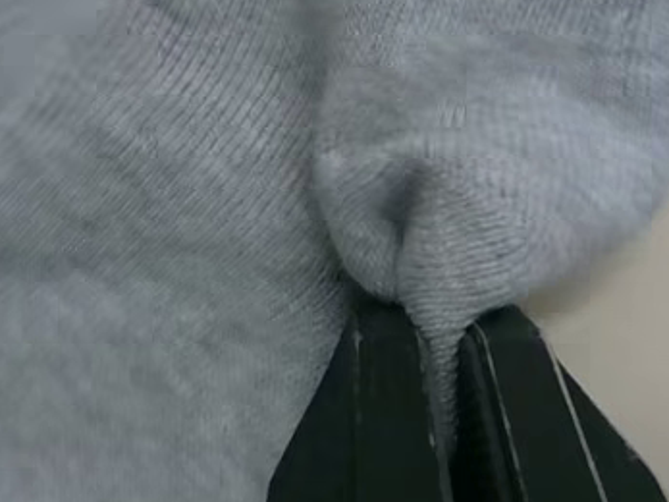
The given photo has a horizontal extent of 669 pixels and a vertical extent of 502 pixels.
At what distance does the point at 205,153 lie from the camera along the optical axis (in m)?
0.089

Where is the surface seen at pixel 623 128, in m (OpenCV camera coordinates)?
(0.033, -0.014, 0.086)

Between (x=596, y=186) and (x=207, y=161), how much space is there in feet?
0.145

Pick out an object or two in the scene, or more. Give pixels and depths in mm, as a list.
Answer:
- knit (112, 290): 89 mm

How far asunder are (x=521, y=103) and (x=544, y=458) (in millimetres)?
40

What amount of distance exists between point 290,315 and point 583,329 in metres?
0.035

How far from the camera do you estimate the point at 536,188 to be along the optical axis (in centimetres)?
7.9

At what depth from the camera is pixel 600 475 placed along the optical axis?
0.063 metres

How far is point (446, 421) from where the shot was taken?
0.247 feet

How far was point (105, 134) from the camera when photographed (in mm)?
89

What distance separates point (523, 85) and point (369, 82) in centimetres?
1.8

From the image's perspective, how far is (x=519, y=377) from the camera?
7.0cm

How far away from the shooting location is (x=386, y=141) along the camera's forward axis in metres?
0.083

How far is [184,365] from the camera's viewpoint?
8.8 centimetres

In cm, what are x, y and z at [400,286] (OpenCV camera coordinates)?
(0.7, 0.4, 8.0)
